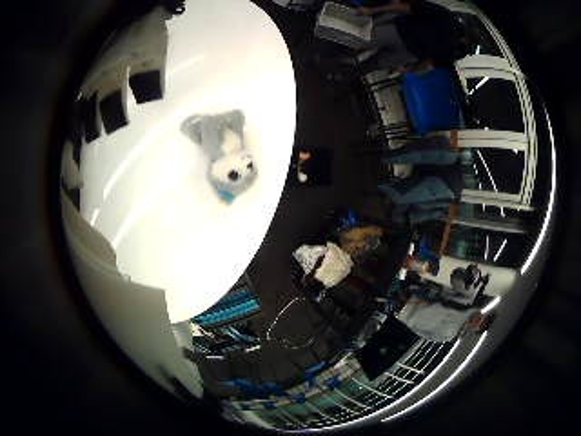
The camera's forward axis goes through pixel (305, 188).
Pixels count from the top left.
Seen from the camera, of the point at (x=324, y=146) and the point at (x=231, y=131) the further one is the point at (x=324, y=146).
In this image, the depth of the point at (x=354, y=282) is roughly 119.1cm.
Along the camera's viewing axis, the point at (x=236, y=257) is 23.9cm out.
